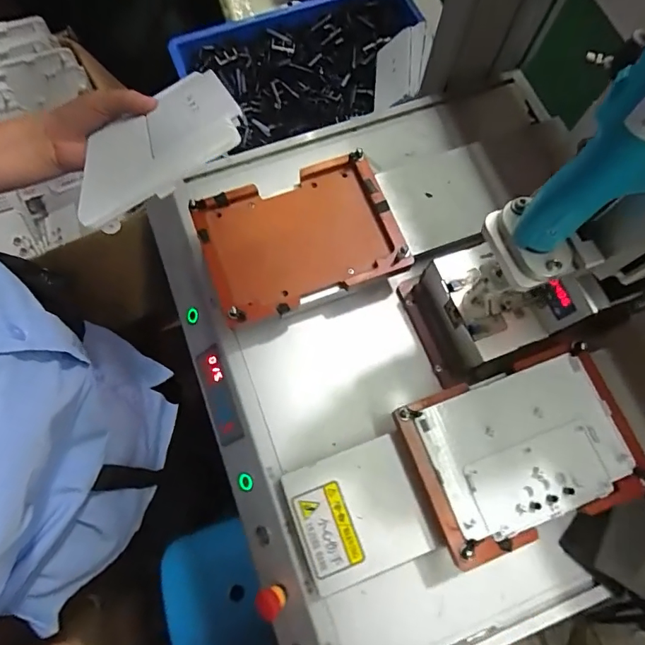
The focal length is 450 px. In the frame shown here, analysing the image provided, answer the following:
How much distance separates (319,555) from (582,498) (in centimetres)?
26.2

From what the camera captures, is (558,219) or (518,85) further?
(518,85)

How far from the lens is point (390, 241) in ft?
1.688

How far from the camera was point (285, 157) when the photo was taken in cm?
62.8

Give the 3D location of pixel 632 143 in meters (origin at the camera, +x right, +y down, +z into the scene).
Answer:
(0.144, -0.083, 0.209)

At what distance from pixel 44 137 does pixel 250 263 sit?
0.733 ft

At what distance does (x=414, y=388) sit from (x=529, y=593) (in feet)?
0.776

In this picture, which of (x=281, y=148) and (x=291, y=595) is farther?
(x=281, y=148)

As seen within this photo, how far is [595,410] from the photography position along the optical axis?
45.7cm

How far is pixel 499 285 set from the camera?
38.9cm

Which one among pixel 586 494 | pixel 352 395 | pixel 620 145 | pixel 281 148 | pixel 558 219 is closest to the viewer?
pixel 620 145

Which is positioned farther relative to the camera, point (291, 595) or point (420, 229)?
point (420, 229)

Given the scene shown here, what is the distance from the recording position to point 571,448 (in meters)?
0.448

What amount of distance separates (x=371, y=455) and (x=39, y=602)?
342 mm

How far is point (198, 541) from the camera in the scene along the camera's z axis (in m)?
0.864

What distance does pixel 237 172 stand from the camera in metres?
0.619

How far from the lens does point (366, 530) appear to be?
1.488ft

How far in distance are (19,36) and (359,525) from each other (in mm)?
883

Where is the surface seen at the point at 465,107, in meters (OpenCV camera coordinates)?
(0.200, -0.301, 0.630)

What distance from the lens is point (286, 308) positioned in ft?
1.602

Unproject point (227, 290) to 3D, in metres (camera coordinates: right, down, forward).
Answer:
(-0.103, -0.035, 0.487)

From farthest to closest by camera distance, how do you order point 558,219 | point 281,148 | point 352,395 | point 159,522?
point 159,522, point 281,148, point 352,395, point 558,219

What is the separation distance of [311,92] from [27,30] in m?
0.464
